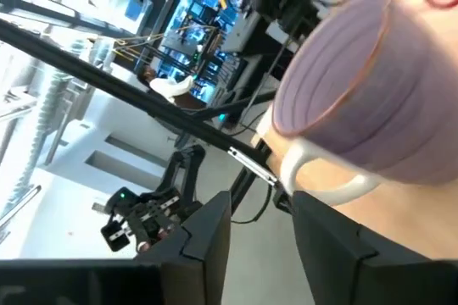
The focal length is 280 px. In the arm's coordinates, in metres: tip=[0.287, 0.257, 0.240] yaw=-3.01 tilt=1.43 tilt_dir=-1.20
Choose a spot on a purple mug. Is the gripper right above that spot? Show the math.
Purple mug: pixel (377, 110)
Where the gripper would land: (442, 279)
Gap right in the picture ≈ 0.047 m, after correcting for the viewing angle (in raw pixels, the point is left of the landing spot)
Gap up in the picture ≈ 0.032 m
Picture right, in the arm's axes = (cos(yaw), sin(yaw)) = (cos(-3.01), sin(-3.01)) = (-0.991, -0.131)
Picture up, in the arm's axes = (-sin(yaw), cos(yaw)) = (0.131, -0.991)
Move = gap right × picture right + gap up × picture up = 0.047 × (-0.991, -0.131) + 0.032 × (0.131, -0.991) = (-0.042, -0.038) m
New position = tip + move = (0.287, 0.257) + (-0.042, -0.038) = (0.245, 0.219) m
Length of the move = √((-0.042)² + (-0.038)²) = 0.057 m
Lined up (within 0.02 m)? 0.057 ≥ 0.02, so no
